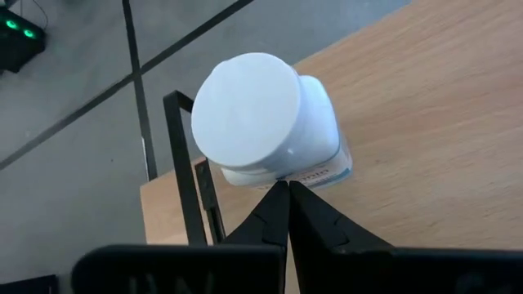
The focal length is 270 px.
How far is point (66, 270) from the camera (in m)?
1.332
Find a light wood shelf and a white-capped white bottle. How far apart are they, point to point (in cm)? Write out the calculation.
Light wood shelf: pixel (425, 122), depth ≈ 13.0 cm
White-capped white bottle: pixel (270, 121), depth ≈ 7.5 cm
Difference in the image plane ≈ 7.8 cm
Depth difference = 13.0 − 7.5 = 5.5 cm
Distance = √(difference in the image plane² + depth difference²) = √(7.8² + 5.5²) = 9.5 cm
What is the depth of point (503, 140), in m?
0.116
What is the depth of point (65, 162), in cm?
155.4
